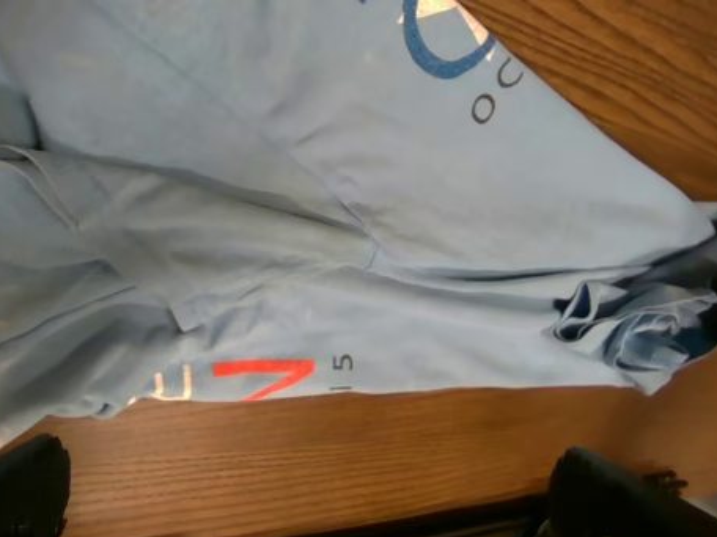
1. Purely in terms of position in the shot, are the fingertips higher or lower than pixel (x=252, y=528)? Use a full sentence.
The fingertips are higher in the shot.
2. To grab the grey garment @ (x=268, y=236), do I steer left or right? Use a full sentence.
For alignment with the grey garment @ (x=268, y=236), the direction of travel is left.
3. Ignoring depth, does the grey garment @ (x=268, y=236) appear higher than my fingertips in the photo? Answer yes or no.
Yes.
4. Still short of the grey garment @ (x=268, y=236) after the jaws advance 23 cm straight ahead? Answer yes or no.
no
